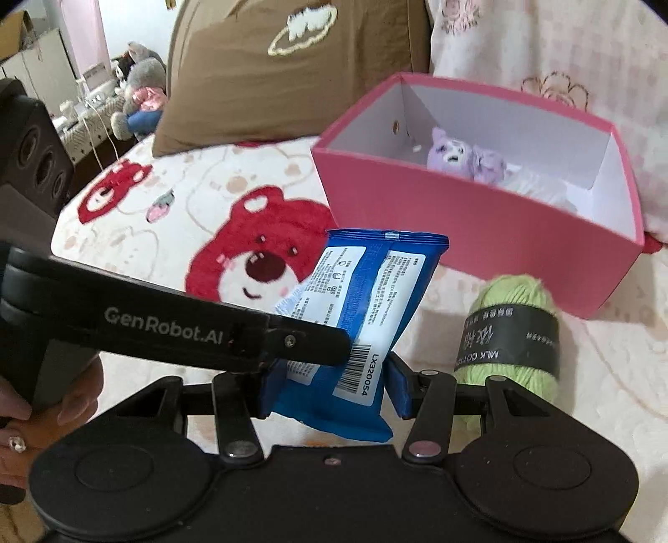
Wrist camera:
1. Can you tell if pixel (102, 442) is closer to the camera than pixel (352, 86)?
Yep
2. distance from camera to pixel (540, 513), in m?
0.032
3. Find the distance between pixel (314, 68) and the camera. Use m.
0.395
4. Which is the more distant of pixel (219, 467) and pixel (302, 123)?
pixel (302, 123)
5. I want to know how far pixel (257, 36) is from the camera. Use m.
0.440
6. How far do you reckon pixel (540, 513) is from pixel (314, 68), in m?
0.531
